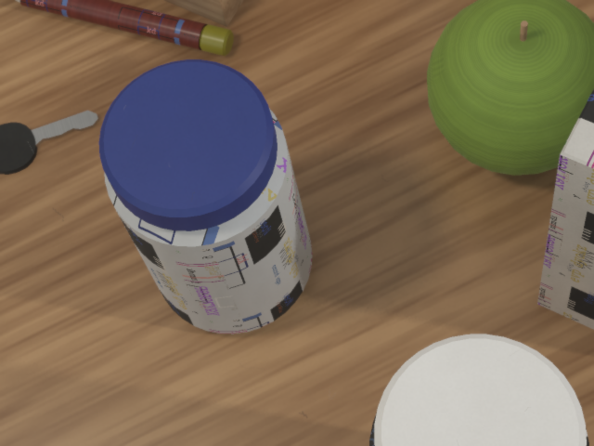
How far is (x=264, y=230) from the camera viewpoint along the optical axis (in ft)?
1.55

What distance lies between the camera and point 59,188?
1.899ft

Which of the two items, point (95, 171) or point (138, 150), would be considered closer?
point (138, 150)

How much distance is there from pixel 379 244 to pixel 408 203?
0.84 inches

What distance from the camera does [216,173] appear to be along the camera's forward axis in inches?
17.57

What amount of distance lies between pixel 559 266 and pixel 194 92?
143 mm

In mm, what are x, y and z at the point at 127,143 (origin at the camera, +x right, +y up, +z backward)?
(-55, 26, -454)

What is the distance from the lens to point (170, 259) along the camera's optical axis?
47.4 centimetres

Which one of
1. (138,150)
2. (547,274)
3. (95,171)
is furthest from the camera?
(95,171)

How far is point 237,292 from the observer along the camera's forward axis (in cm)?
50.1

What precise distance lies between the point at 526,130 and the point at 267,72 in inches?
5.05

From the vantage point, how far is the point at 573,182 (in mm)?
430

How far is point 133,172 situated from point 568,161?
13.7 cm

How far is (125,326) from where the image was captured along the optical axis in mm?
551

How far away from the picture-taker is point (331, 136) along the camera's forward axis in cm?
57.5

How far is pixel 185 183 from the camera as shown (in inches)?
17.56

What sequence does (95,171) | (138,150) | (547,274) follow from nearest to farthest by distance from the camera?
(138,150)
(547,274)
(95,171)

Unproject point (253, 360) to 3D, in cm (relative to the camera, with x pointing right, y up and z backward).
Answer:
(-1.7, -5.3, -54.0)

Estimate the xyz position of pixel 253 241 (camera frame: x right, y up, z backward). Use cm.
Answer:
(-1.4, -0.6, -47.1)

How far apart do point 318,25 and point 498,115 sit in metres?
0.12

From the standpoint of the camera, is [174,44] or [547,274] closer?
[547,274]

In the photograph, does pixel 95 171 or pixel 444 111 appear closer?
pixel 444 111

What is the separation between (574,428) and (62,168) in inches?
11.13
